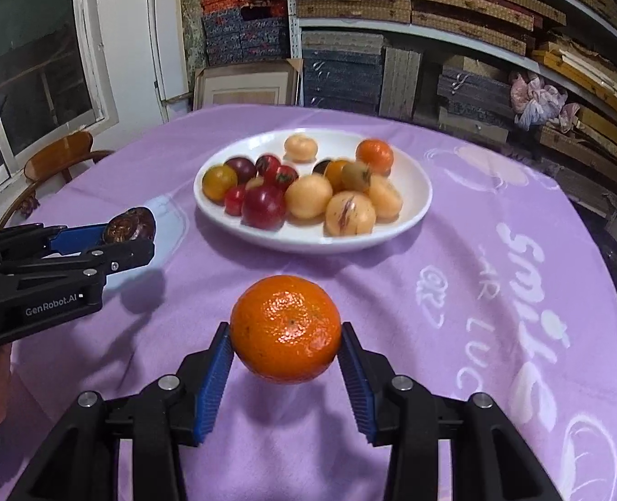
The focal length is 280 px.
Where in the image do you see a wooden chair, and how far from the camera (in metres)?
(60, 158), 0.671 metres

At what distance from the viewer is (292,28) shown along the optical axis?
3.496 ft

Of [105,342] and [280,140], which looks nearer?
[105,342]

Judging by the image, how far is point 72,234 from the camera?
0.476 feet

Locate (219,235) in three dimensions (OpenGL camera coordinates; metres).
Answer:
(-0.088, 0.015, -0.267)

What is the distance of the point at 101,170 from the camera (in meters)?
0.426

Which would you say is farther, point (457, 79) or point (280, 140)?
point (457, 79)

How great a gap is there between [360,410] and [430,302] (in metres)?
0.157

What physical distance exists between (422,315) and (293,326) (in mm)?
132

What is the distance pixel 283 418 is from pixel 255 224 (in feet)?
0.527

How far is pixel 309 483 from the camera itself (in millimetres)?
113

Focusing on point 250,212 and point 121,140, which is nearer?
point 250,212

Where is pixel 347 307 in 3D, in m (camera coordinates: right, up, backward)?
(0.030, -0.043, -0.205)

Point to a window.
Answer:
(29, 52)

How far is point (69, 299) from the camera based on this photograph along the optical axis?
8.4cm

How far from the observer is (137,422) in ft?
0.162

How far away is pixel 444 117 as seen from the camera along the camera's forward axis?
107.8 centimetres

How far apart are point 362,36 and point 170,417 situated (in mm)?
1453

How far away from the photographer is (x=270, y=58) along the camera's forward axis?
4.116 ft
